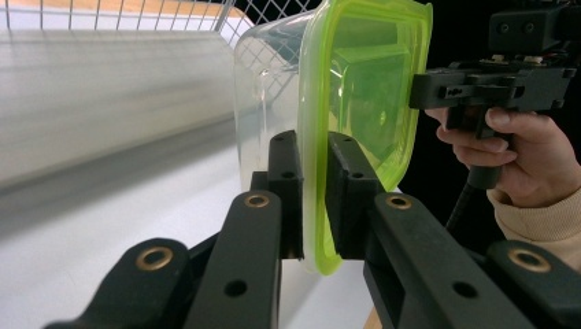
the depth at the box near (343, 103) in centimetres? Spell it out.
eighteen centimetres
So how far is the spot at pixel (540, 214) from the box near (343, 103) in centimetres? Spell it out.
twenty-six centimetres
How far is the spot at pixel (99, 263) from where the picture was taken in centimetres? Spell it out.
twenty-two centimetres
Please estimate how far the spot at pixel (63, 287) lies from the spot at pixel (204, 91). In centimetres, please. Spell it out.
twenty-six centimetres
What's the distance from my viewpoint to the spot at pixel (498, 173) in centimetres? Spell it out.
twenty-seven centimetres
What's the range from the camera to the spot at pixel (50, 262) in centimetres? Spell it out.
twenty-one centimetres
